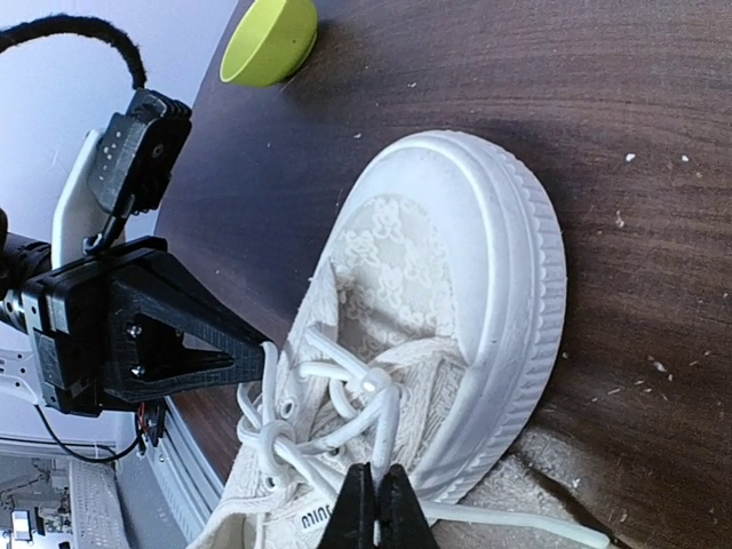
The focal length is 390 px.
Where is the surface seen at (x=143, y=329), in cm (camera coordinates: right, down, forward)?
(-10.3, 2.6, 15.3)

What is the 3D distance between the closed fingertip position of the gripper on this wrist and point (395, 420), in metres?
0.02

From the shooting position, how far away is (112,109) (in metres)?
0.52

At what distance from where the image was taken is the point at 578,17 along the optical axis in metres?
0.14

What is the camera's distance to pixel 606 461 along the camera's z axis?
10.6 centimetres

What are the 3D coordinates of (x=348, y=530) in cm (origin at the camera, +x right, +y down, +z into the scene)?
(-0.4, 4.9, 6.2)

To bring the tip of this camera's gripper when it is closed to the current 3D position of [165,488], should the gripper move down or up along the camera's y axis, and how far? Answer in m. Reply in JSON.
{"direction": "down", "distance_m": 0.214}

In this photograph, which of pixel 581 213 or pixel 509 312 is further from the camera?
pixel 581 213

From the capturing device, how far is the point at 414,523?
6.4 centimetres

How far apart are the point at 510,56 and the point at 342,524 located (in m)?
0.20

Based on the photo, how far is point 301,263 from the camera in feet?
0.81

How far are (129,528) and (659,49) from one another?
911 mm

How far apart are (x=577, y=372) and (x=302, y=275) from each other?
0.17m

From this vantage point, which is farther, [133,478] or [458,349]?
[133,478]

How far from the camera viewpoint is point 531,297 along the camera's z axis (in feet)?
0.36

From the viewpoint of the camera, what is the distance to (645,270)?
109 millimetres

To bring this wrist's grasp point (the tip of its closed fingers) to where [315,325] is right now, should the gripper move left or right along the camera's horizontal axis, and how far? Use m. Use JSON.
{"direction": "left", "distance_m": 0.023}

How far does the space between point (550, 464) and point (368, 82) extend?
0.774 feet

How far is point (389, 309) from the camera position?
0.14m

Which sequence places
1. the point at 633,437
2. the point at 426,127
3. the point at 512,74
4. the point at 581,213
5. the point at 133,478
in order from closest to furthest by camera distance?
the point at 633,437
the point at 581,213
the point at 512,74
the point at 426,127
the point at 133,478

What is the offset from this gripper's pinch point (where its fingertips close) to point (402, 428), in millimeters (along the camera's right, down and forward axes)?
(8, -6, 22)

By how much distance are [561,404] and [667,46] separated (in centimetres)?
14.9

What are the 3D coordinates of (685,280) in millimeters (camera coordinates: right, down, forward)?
(103, 3, 99)

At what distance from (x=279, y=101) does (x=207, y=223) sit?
0.15m

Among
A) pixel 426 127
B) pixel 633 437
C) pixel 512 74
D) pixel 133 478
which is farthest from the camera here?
pixel 133 478

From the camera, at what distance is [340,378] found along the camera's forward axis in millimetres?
129
